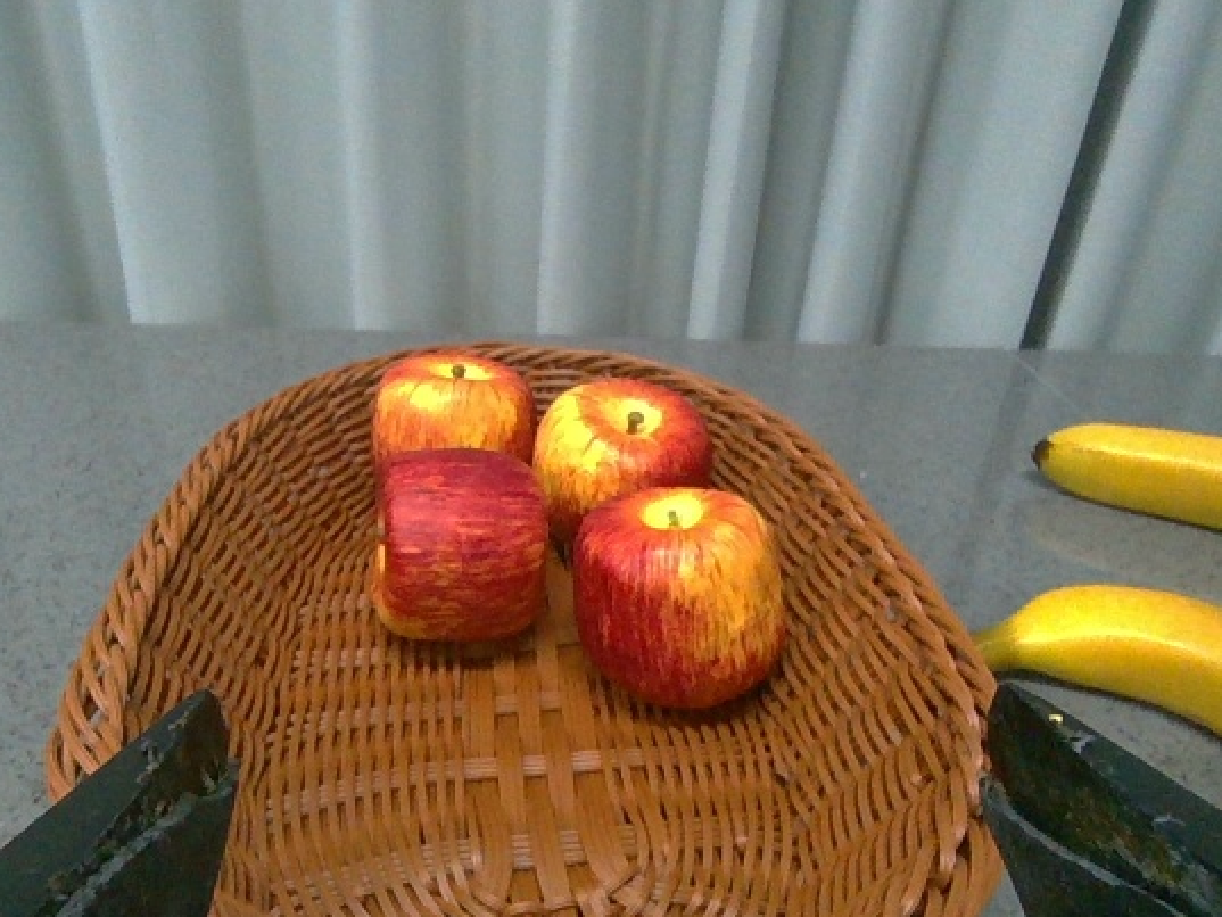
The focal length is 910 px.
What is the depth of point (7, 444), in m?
0.493
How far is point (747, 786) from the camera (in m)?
0.270
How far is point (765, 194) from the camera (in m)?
0.637
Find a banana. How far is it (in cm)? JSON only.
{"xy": [1175, 474], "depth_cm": 42.4}
